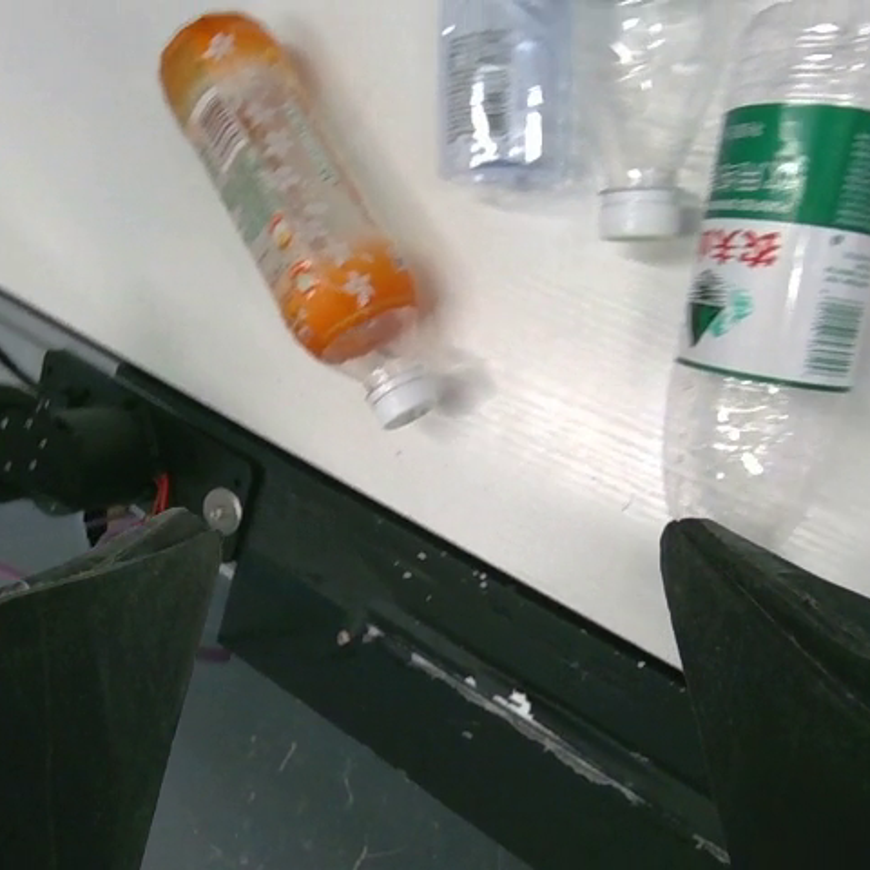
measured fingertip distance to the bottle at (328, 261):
0.229 m
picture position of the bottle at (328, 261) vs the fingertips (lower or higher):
higher
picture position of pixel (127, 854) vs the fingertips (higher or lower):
lower
